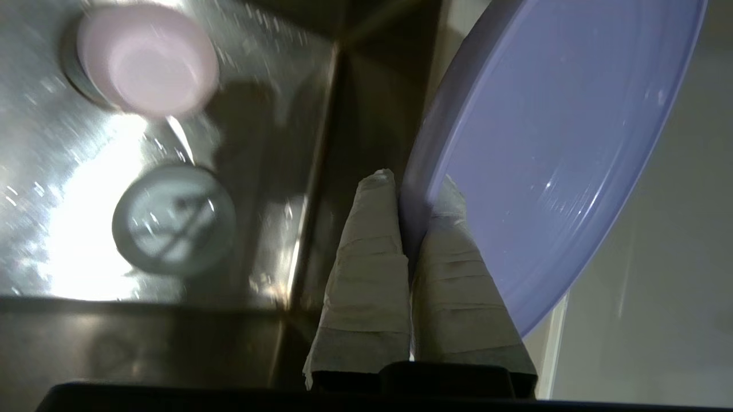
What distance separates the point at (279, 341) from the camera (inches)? 19.1 in
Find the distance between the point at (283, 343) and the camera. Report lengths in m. 0.485 m
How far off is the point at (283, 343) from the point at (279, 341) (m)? 0.006 m
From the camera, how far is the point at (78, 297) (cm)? 40.4 cm
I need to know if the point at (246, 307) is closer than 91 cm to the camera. yes
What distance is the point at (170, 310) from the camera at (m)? 0.443 m
